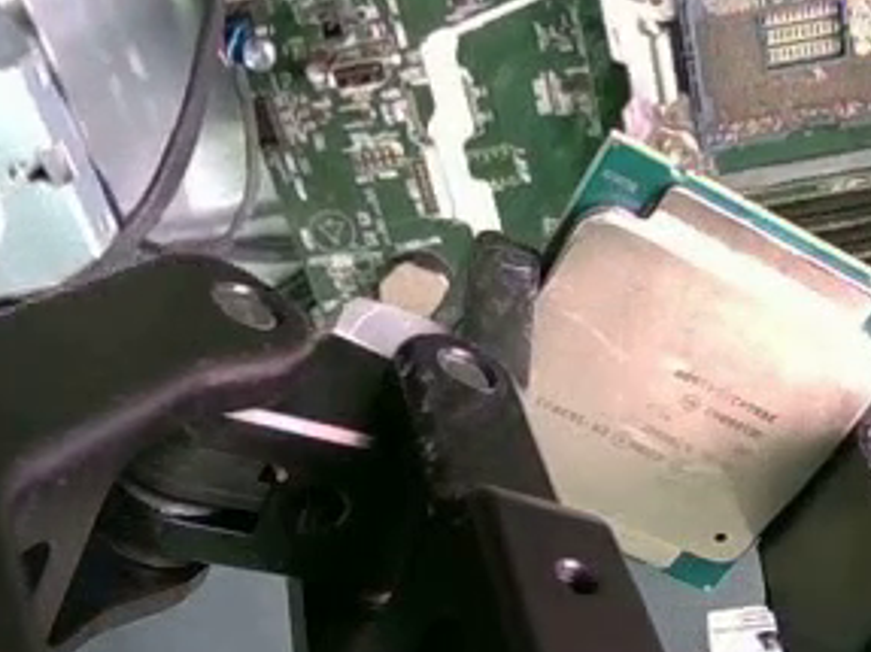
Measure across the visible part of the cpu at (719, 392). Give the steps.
Real span ≈ 4.3 cm
Edge pixels: (537, 290), (831, 455)
Apparent span = sqrt((831 - 537)^2 + (455 - 290)^2) = 337 px
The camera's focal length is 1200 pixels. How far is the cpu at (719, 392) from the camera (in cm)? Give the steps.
Distance = focal length * real span / apparent span = 1200 * 4.3 / 337 = 15.3 cm
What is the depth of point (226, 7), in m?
0.295
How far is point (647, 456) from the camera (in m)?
0.153
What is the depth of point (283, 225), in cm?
34.5
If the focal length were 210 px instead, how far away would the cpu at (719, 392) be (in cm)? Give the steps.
Distance = focal length * real span / apparent span = 210 * 4.3 / 337 = 2.7 cm
